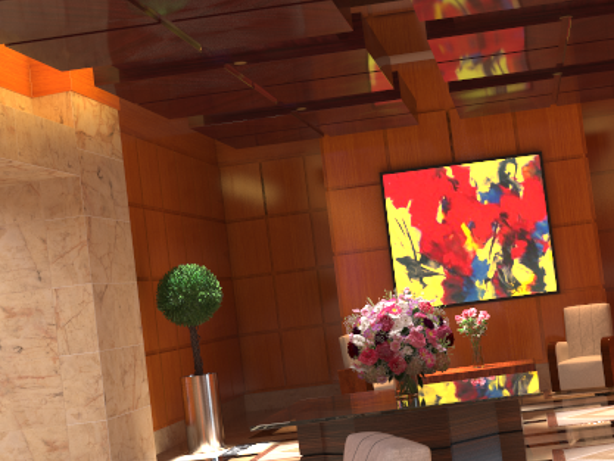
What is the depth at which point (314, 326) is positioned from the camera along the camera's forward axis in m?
18.3

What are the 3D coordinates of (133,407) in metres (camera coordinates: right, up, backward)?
(-1.60, -1.64, -12.32)

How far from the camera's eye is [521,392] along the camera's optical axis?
7090 millimetres

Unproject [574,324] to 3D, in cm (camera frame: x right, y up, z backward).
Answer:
(312, -110, -1501)

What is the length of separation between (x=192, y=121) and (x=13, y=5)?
5.66m

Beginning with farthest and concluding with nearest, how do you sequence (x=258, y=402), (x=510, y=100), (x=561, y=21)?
(x=258, y=402) → (x=510, y=100) → (x=561, y=21)

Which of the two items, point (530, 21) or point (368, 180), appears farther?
point (368, 180)

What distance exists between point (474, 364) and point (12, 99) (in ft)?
16.8

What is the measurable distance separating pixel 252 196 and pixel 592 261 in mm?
5204

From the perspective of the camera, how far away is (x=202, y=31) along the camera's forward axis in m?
8.88

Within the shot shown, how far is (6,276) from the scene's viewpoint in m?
11.8

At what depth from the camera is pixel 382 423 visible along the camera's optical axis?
7.25 meters

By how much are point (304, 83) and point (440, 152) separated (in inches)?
189

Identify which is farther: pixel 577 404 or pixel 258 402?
pixel 258 402

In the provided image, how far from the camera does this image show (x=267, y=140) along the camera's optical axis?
1495cm

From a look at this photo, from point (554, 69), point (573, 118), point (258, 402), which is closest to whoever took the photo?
point (554, 69)

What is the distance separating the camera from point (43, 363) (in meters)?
11.7

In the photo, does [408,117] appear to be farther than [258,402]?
No

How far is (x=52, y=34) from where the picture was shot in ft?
27.9

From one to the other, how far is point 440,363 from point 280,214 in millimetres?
10837

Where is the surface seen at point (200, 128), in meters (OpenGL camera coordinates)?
(-1.07, 1.04, -13.43)

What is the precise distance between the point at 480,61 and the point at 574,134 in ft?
15.4

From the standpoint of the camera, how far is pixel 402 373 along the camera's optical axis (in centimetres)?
770
